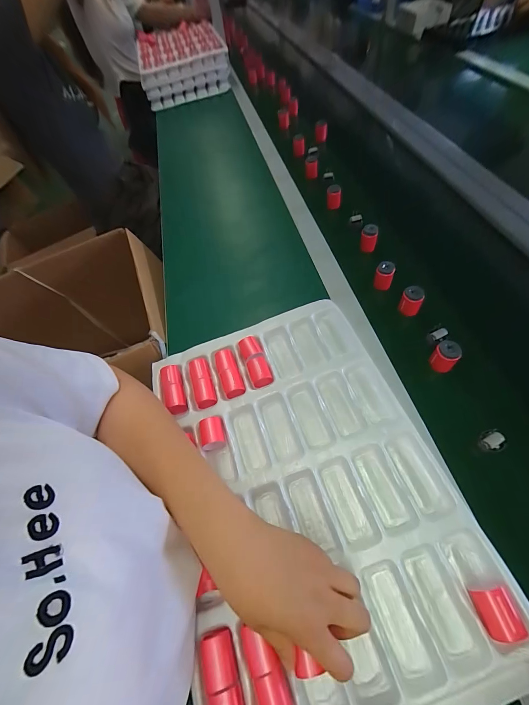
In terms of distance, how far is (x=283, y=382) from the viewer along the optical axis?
1.397ft

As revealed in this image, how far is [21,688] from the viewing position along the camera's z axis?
143mm

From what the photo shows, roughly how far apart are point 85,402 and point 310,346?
0.30 m

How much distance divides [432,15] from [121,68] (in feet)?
4.87

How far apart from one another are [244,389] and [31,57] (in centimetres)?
96.3

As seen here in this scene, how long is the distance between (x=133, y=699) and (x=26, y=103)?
1229 millimetres

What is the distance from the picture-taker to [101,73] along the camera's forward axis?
1.47 m

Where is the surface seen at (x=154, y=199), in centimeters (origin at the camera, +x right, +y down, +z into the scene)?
(-38.8, -54.0, 102.8)

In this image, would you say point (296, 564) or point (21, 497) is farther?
point (296, 564)

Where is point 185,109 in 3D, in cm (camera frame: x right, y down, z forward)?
(-28.7, -88.2, 105.6)

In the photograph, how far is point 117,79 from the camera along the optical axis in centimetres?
152.6

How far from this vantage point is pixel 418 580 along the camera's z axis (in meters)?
0.30

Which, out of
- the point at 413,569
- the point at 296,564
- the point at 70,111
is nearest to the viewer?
the point at 296,564

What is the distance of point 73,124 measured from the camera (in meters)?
0.82

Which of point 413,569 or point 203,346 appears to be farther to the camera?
point 203,346

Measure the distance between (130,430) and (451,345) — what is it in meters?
0.42

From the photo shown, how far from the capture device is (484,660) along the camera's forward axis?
0.25 meters

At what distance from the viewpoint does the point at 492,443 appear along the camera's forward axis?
1.135 ft

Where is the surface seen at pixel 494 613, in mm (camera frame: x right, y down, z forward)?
(203, 232, 258)

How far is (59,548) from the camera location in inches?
6.97

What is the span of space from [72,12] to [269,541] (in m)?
2.22

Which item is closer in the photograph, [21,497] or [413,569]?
[21,497]

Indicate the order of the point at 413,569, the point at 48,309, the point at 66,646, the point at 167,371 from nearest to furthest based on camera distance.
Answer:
the point at 66,646
the point at 413,569
the point at 167,371
the point at 48,309
